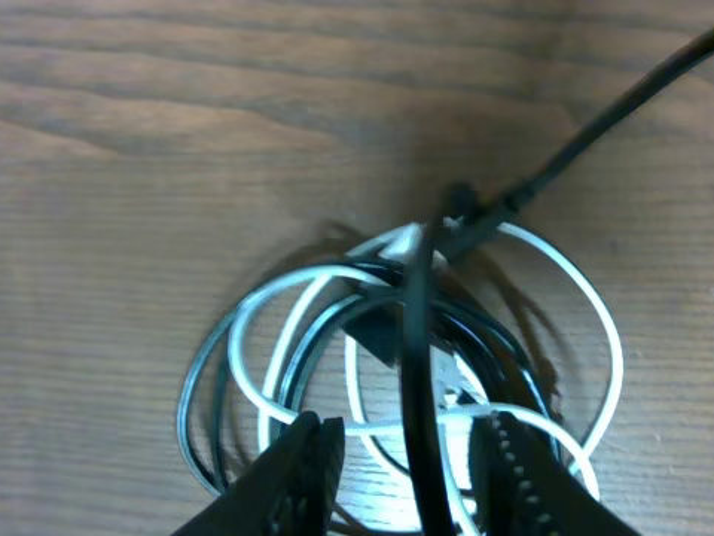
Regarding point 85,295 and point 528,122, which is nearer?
point 528,122

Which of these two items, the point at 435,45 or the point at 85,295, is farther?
the point at 85,295

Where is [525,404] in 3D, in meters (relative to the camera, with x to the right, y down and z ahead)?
(0.056, 0.045, 0.153)

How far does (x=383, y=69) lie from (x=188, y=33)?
7.2cm

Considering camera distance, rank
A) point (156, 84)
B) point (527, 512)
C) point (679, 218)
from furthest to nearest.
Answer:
point (156, 84) > point (679, 218) > point (527, 512)

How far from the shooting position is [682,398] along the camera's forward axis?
14.9 cm

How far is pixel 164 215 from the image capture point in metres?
0.184

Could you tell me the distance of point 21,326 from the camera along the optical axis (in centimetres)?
19.8

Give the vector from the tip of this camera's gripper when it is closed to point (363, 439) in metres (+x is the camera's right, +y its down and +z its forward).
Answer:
(-0.006, 0.027, 0.076)

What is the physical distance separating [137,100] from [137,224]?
4.5 centimetres

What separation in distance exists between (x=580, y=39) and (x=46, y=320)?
217mm

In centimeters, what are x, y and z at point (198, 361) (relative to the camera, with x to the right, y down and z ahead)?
(-5.7, 3.4, 18.3)

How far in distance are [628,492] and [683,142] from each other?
11.8 cm

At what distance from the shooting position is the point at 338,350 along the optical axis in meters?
0.172

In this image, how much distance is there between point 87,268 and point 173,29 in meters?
0.093

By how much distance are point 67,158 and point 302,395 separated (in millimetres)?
124

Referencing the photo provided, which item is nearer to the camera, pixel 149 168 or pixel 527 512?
pixel 527 512

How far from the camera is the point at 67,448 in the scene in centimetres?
19.7

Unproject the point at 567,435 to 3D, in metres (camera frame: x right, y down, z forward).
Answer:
(0.066, 0.053, 0.145)

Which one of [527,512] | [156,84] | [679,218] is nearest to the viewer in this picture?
[527,512]

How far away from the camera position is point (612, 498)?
15.5 cm

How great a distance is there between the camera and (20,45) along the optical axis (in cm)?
19.2

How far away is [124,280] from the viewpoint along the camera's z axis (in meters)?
0.188

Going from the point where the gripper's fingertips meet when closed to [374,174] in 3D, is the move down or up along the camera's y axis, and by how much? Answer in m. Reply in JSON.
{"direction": "up", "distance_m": 0.066}

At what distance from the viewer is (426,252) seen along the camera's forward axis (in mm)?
158

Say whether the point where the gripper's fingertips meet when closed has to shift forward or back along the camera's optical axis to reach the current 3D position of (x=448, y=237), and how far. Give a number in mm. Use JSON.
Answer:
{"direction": "forward", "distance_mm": 67}

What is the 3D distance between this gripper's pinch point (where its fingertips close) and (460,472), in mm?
81
